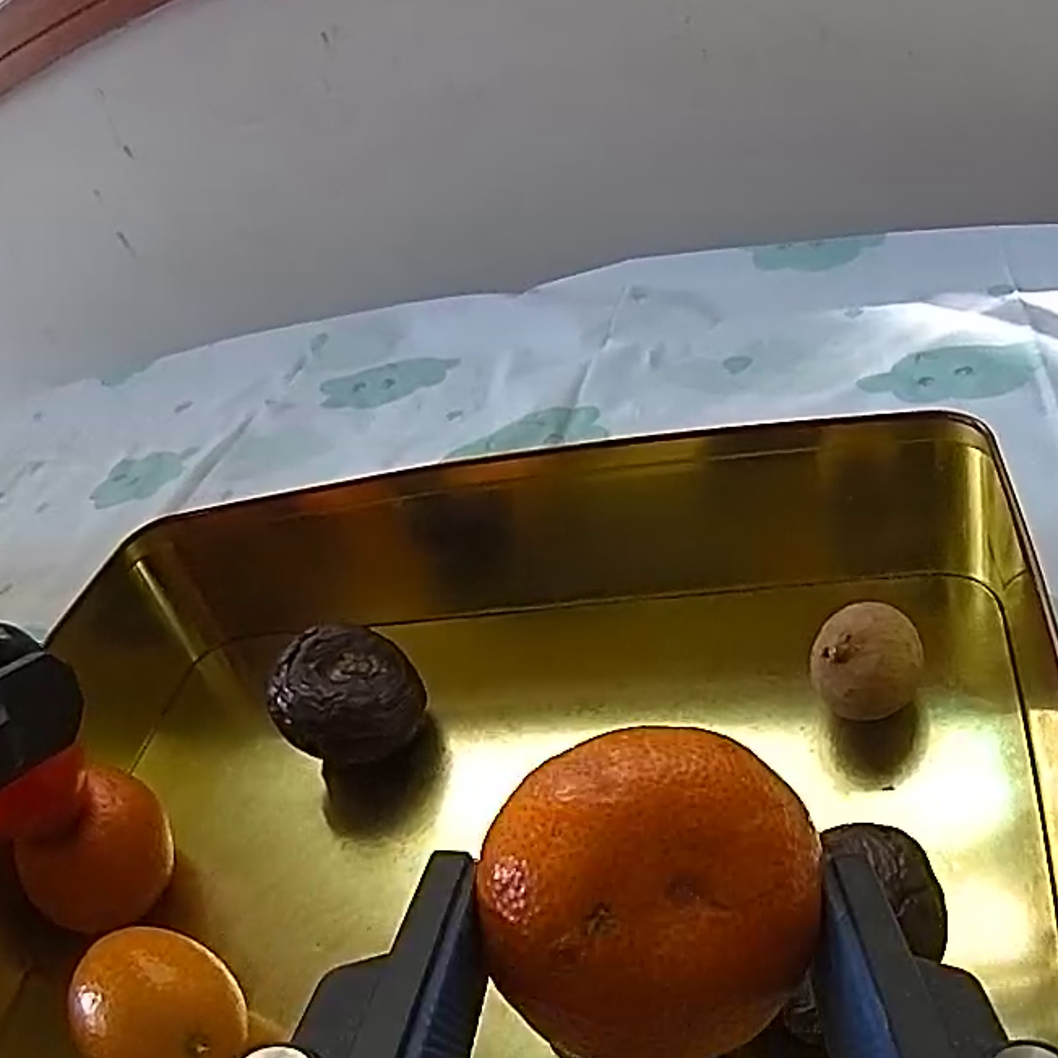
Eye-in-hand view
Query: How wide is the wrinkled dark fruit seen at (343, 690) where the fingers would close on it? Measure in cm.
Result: 3.8 centimeters.
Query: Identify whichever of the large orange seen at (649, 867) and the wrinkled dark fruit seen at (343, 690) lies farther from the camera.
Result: The wrinkled dark fruit.
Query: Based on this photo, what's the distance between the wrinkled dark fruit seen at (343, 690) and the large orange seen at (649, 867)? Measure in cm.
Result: 14.4 centimeters.
